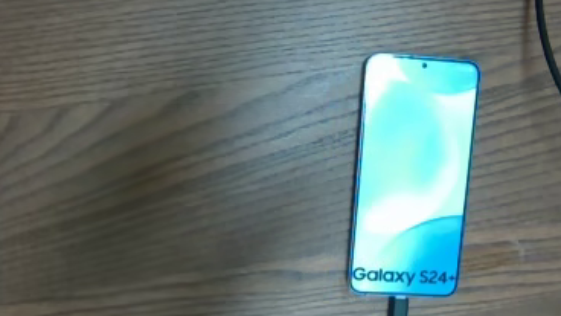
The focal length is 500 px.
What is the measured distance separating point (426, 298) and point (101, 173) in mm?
236

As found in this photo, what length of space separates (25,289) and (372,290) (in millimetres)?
231

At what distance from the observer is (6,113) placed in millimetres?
313

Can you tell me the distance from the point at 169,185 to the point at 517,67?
244 mm

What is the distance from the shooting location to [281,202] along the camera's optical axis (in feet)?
1.081

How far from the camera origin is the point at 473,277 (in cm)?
34.3

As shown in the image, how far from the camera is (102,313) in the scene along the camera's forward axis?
325mm

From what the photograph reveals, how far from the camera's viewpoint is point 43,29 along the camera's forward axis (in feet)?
1.023

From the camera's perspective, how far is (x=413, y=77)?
0.322 metres

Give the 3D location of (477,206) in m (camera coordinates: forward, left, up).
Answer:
(0.340, -0.135, -0.034)

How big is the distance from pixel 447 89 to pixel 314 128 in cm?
8.9

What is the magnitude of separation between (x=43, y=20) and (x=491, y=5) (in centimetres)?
28.7

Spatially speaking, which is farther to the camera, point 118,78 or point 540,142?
point 540,142

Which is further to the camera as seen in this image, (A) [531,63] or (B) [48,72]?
(A) [531,63]

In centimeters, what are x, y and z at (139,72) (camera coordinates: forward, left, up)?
(31.8, 9.0, 5.4)

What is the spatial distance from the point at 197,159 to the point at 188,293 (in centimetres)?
9.1

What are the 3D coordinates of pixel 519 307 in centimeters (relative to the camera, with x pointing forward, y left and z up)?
(34.7, -17.0, -10.6)

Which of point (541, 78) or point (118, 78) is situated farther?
point (541, 78)

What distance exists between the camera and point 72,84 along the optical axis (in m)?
0.315

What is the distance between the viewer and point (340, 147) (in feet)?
1.083

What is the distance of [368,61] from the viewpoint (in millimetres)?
320
